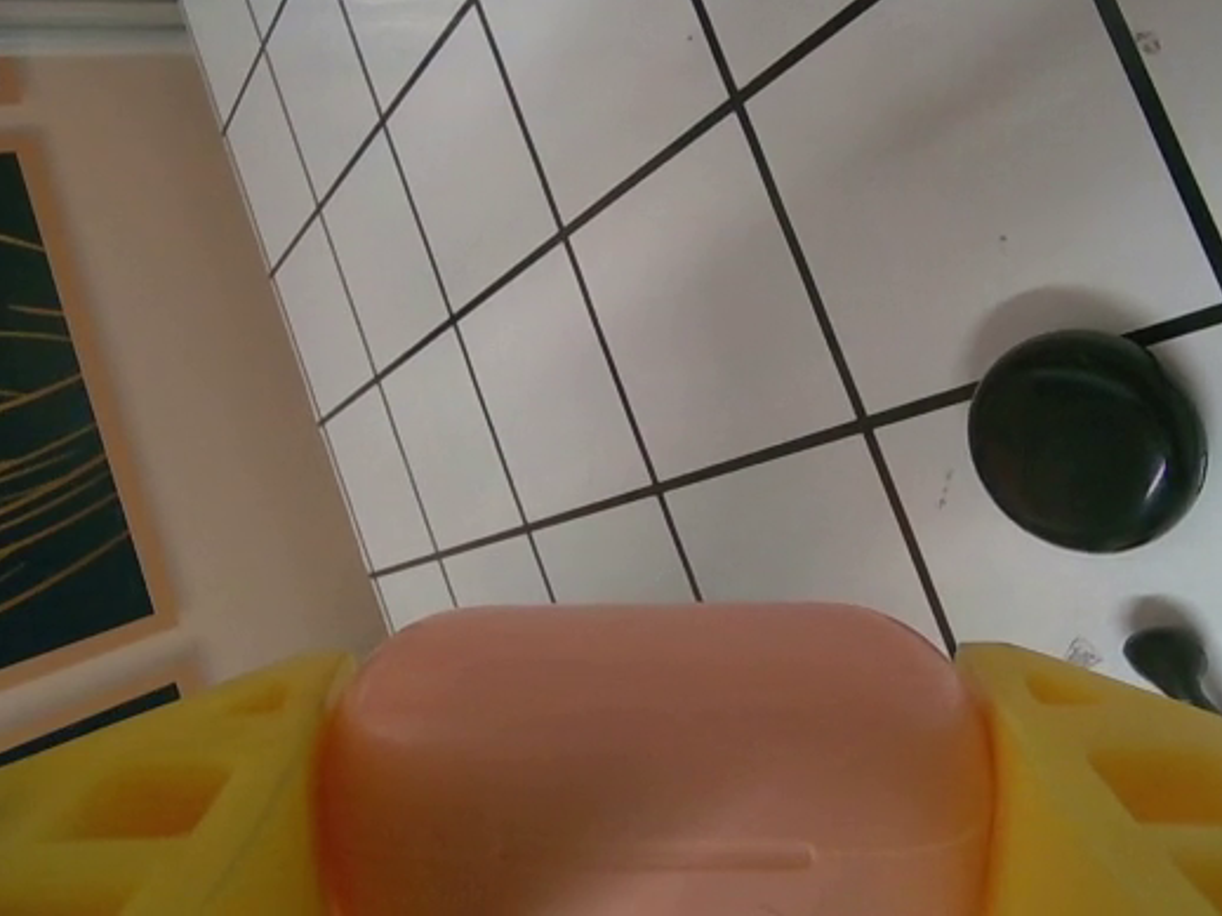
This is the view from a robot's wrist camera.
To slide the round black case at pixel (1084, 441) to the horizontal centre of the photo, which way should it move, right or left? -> Left.
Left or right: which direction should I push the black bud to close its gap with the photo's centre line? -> Left.
